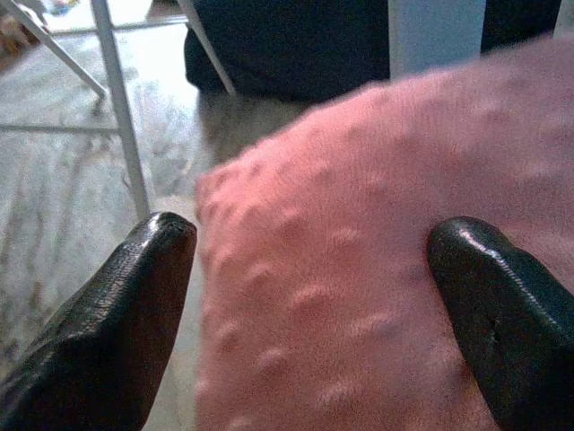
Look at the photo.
<question>how about the spot at (186, 167), is it farther than 1.7 m from the camera
[a] No [b] Yes</question>
<answer>a</answer>
<question>how about the spot at (35, 175), is it farther than 1.5 m from the camera
[a] Yes [b] No</question>
<answer>b</answer>
<question>how about the spot at (443, 83), is it farther than 0.2 m from the camera
[a] Yes [b] No</question>
<answer>b</answer>
<question>how about the spot at (328, 255), is it farther than 0.052 m from the camera
[a] No [b] Yes</question>
<answer>b</answer>
